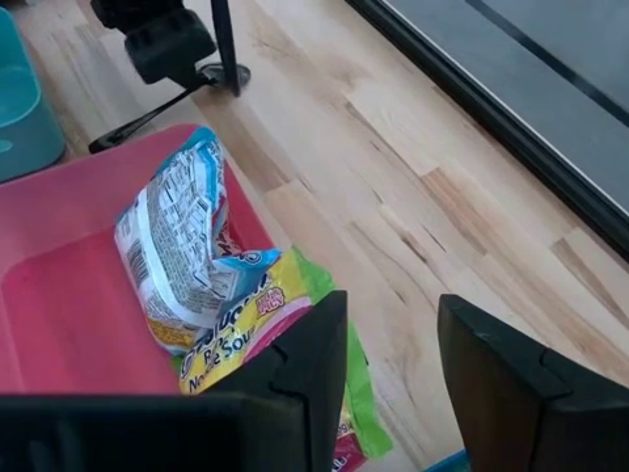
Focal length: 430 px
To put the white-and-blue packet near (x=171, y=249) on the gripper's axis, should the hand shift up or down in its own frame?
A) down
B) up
A

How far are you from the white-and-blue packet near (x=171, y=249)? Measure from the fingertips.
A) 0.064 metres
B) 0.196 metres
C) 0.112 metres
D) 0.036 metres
B

